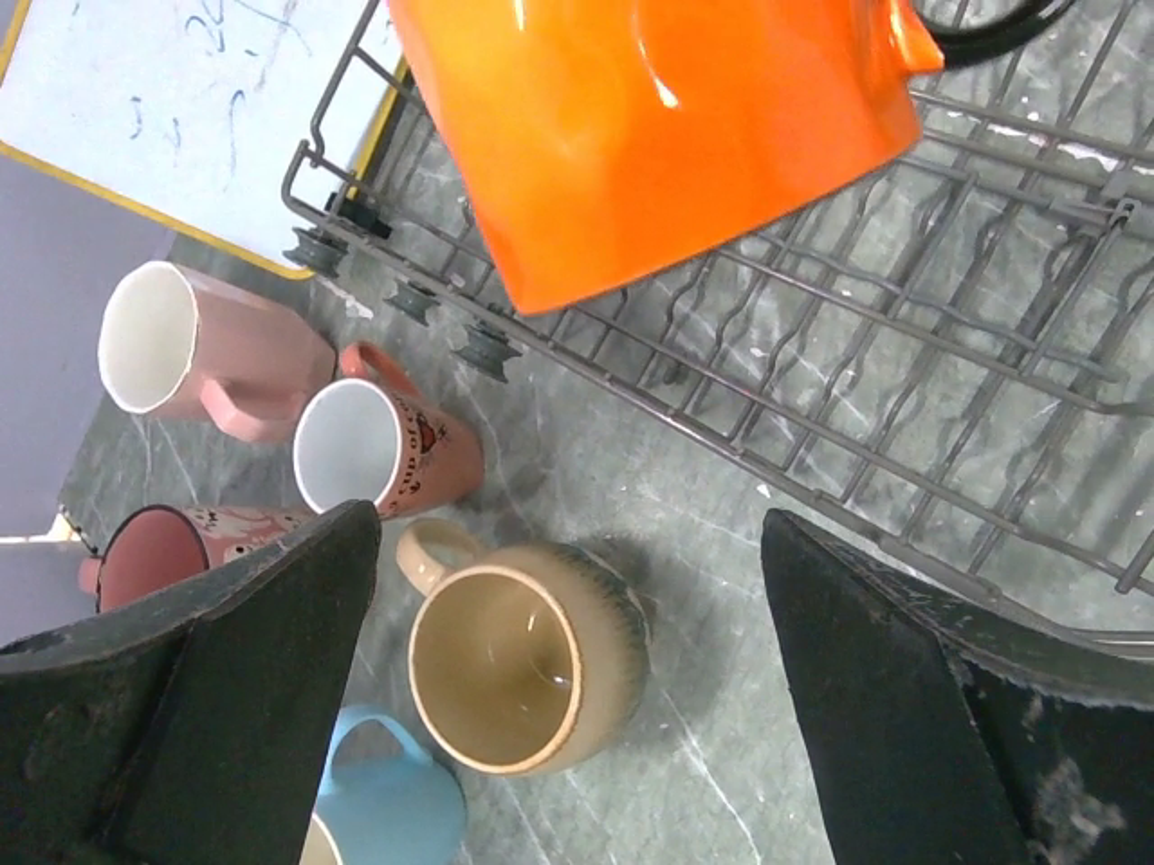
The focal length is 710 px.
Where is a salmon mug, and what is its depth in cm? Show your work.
Position in the image: (374, 442)
Edge pixels: (314, 400), (433, 506)
Size in the image = sqrt((433 - 314)**2 + (506 - 400)**2) = 159 px
Real size ~ 7.9 cm
Distance from the camera = focal length * real size / size in the image = 710 * 7.9 / 159 = 35.3 cm
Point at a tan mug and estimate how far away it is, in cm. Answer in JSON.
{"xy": [531, 631], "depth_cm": 36.8}
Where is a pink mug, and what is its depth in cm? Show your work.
Position in the image: (193, 350)
Edge pixels: (199, 419), (232, 287)
Size in the image = sqrt((232 - 199)**2 + (419 - 287)**2) = 136 px
Real size ~ 7.5 cm
Distance from the camera = focal length * real size / size in the image = 710 * 7.5 / 136 = 39.2 cm
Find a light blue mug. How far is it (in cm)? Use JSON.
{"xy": [393, 810], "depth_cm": 33.7}
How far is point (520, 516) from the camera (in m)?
0.394
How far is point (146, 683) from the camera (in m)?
0.074
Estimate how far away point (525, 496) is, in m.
0.393
